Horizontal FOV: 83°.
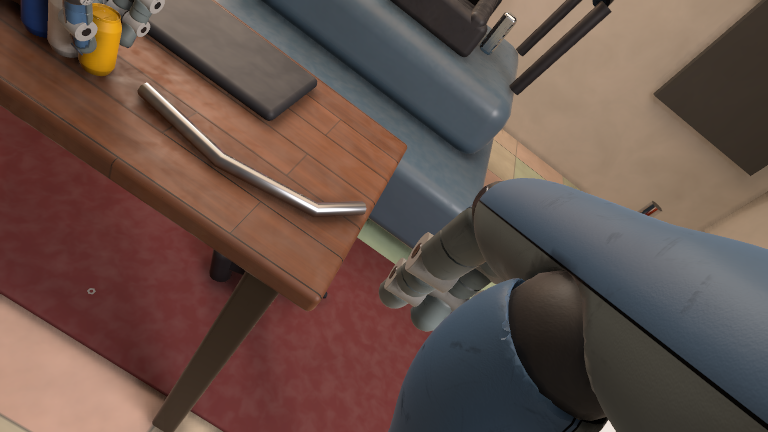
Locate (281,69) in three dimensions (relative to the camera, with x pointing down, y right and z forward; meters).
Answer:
(-0.281, -0.197, 0.835)

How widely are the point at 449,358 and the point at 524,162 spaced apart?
3.555 m

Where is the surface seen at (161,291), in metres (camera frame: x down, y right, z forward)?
(0.221, -0.653, 1.274)

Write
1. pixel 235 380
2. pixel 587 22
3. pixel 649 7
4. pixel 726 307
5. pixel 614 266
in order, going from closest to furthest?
pixel 726 307
pixel 614 266
pixel 235 380
pixel 587 22
pixel 649 7

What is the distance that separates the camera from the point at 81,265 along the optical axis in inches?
47.28

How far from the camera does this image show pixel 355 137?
2.858ft

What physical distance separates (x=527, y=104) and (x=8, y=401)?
11.393ft

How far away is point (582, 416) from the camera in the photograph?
4.20 inches

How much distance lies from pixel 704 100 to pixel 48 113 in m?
3.709

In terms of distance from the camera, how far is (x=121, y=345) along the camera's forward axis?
113.2cm

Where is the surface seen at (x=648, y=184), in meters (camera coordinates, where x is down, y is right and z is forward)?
(-0.259, 2.173, 3.570)

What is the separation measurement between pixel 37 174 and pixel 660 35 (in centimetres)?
356.3

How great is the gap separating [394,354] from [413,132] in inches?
35.63

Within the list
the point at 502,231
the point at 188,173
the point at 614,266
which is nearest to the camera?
the point at 614,266

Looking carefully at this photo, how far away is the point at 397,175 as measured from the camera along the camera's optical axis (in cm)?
167.7

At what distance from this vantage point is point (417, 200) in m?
1.712

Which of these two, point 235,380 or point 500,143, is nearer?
point 235,380

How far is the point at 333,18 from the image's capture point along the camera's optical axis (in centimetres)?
176.3

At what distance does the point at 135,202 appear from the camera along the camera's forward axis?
4.615 feet

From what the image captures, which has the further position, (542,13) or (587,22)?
(542,13)

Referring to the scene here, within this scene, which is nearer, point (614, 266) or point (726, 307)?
point (726, 307)

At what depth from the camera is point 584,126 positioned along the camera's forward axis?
3.461 metres

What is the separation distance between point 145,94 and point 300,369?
3.239ft
